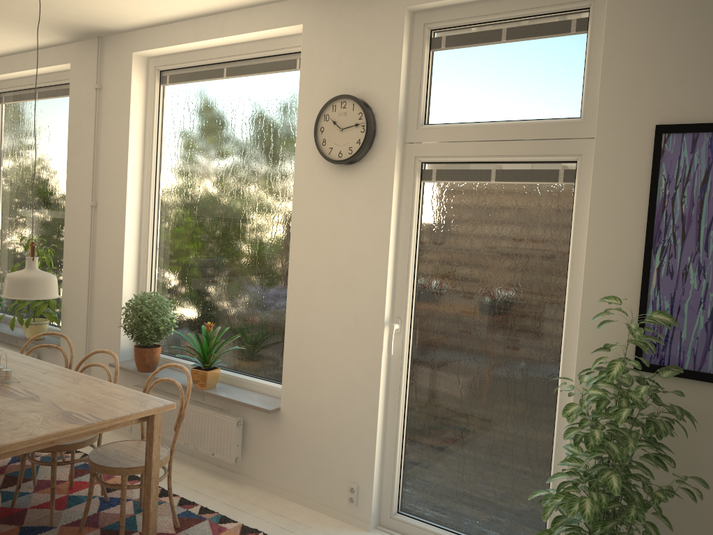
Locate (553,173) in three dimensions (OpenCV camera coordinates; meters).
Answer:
(0.91, -0.41, 2.85)

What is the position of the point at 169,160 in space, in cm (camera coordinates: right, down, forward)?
(-134, -74, 444)

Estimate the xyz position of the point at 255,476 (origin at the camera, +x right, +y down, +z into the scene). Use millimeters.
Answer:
(-612, 1297, 3759)

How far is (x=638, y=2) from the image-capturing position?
2.53 metres

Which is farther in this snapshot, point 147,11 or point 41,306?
point 41,306

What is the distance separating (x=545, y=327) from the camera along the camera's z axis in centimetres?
288

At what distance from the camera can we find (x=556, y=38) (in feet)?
9.30

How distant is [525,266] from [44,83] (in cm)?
447

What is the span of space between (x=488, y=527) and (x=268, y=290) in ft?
6.14

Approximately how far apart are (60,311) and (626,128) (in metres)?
4.61

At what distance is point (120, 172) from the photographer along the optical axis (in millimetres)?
4478

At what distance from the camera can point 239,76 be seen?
159 inches

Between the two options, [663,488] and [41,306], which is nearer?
[663,488]

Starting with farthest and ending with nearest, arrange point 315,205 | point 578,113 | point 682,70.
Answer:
point 315,205 → point 578,113 → point 682,70

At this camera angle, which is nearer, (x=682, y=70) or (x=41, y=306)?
(x=682, y=70)

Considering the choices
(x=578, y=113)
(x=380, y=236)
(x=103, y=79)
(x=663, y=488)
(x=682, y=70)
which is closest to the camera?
(x=663, y=488)

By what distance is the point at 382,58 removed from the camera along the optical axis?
3221 mm

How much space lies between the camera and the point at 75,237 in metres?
4.80

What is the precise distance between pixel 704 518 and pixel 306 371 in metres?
2.03

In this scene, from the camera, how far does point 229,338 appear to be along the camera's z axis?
12.8 feet

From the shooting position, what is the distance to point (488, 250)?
3.03 metres

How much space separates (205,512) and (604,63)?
3.00m

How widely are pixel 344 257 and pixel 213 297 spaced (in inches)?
49.5
